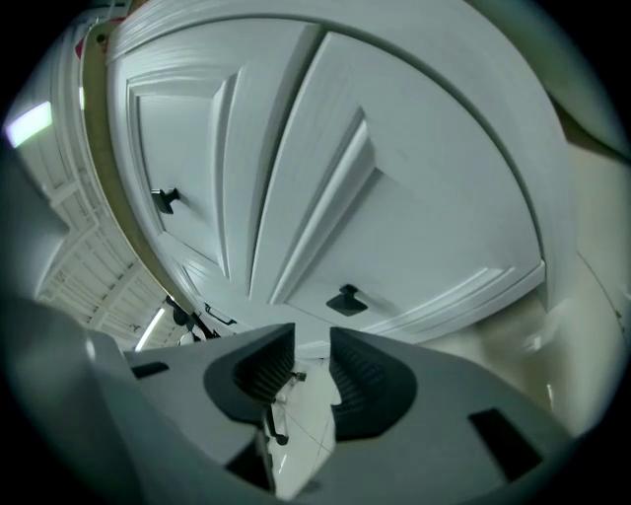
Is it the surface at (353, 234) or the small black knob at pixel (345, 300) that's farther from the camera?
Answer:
small black knob at pixel (345, 300)
